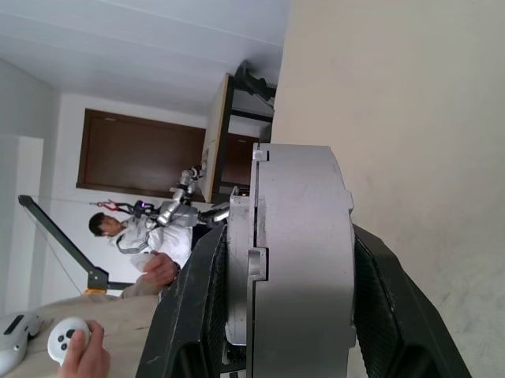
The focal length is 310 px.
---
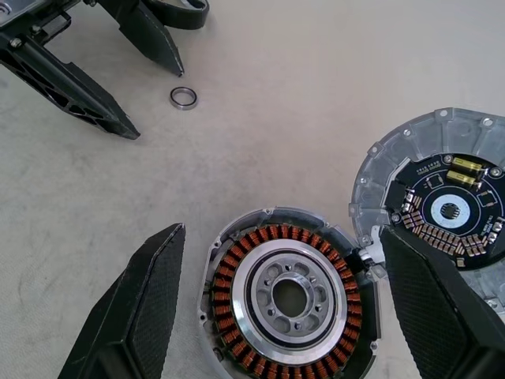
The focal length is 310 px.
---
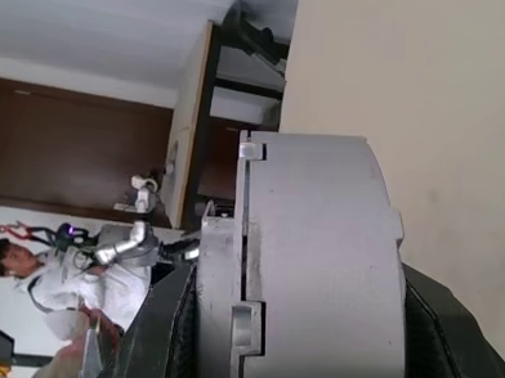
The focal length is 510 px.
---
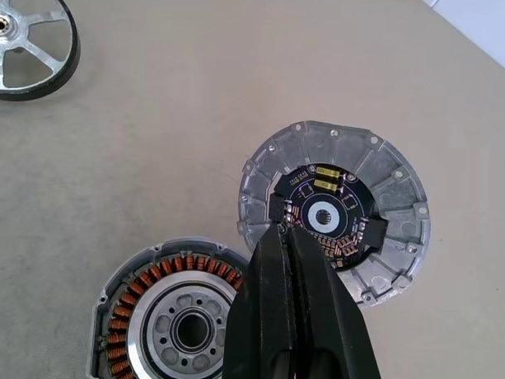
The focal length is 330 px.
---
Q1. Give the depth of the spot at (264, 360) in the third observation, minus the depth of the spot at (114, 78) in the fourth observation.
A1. -16.9 centimeters

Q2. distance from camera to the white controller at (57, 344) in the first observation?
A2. 45.6 centimeters

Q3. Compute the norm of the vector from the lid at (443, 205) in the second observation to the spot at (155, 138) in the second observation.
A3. 16.0 centimeters

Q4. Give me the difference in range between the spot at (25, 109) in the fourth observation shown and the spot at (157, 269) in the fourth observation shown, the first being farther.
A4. 4.8 centimeters

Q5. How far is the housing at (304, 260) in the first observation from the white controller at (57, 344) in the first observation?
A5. 53.5 centimeters

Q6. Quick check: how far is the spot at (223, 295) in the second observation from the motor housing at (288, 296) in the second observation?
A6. 3.1 centimeters

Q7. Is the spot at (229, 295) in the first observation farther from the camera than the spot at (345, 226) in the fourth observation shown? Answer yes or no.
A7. no

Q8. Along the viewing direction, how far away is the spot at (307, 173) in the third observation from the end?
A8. 21.6 centimeters

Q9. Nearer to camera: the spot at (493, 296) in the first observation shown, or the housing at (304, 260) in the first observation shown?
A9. the housing at (304, 260) in the first observation shown

